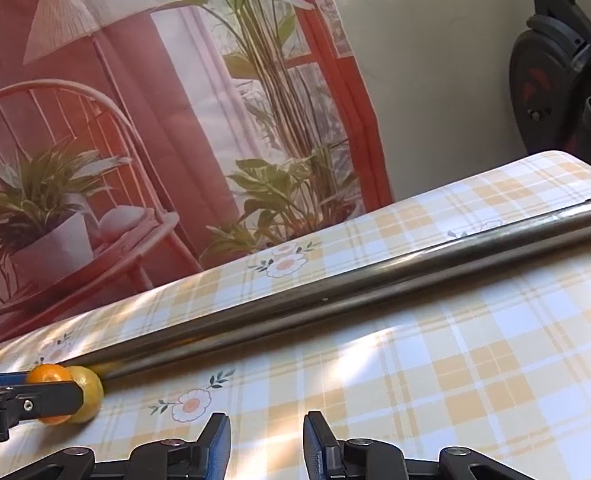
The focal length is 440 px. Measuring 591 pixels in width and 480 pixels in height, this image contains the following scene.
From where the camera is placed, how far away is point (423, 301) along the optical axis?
11.79 inches

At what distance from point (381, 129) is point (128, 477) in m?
1.349

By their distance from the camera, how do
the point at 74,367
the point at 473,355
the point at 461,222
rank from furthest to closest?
the point at 461,222 → the point at 74,367 → the point at 473,355

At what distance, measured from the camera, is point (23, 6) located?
21.17 inches

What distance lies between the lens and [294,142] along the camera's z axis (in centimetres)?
88.2

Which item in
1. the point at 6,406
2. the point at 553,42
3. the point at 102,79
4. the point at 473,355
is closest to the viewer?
the point at 6,406

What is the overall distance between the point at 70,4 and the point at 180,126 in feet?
0.994

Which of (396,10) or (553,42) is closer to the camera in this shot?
(553,42)

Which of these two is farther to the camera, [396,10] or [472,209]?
[396,10]

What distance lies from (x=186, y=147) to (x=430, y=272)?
0.583 meters

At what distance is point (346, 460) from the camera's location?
0.095 m

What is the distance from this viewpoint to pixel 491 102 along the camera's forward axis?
1.261 metres

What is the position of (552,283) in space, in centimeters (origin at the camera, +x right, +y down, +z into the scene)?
(17.7, 2.2, 26.8)

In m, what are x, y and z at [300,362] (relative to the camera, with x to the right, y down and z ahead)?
(0.004, 0.082, 0.290)

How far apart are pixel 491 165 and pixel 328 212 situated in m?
0.717

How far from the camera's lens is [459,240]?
0.299m

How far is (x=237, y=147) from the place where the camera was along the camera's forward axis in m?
0.823

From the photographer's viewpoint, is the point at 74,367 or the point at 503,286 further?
the point at 74,367

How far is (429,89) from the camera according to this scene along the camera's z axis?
126.2cm

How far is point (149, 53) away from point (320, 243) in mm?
495

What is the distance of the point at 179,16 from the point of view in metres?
0.696

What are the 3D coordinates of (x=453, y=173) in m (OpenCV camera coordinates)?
(0.513, -0.231, 1.373)

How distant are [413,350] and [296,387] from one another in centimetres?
7.8
